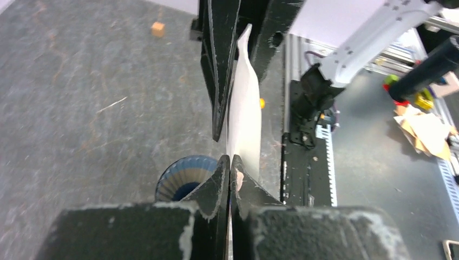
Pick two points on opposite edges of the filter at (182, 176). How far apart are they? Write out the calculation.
True span ≈ 7.6 cm
Endpoints: (155, 199), (207, 156)
Span in pixels = √((207 - 155)² + (199 - 156)²) = 67 px
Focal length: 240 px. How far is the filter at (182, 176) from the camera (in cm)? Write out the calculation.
Depth = focal length · true span / span in pixels = 240 · 7.6 / 67 = 27.2 cm
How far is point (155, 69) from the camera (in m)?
0.574
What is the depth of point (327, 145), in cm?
59.0
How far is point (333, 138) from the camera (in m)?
0.606
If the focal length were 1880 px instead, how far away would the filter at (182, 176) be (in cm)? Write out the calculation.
Depth = focal length · true span / span in pixels = 1880 · 7.6 / 67 = 213.3 cm
